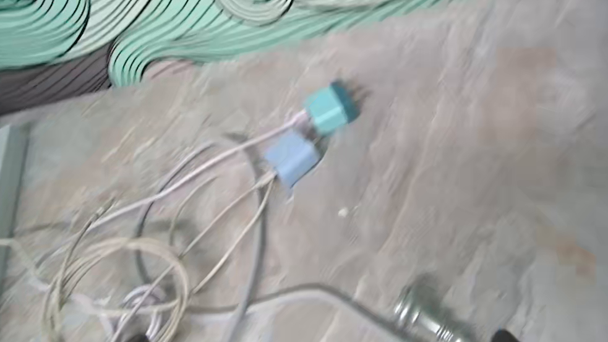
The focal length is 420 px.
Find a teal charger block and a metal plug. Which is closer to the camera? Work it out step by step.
Teal charger block: pixel (329, 104), depth ≈ 43.1 cm
Metal plug: pixel (420, 311), depth ≈ 30.5 cm
Compare the depths: 30.5 < 43.1
Closer: metal plug
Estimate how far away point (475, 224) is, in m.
0.333
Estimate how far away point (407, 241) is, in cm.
34.0
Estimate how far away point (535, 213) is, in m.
0.325
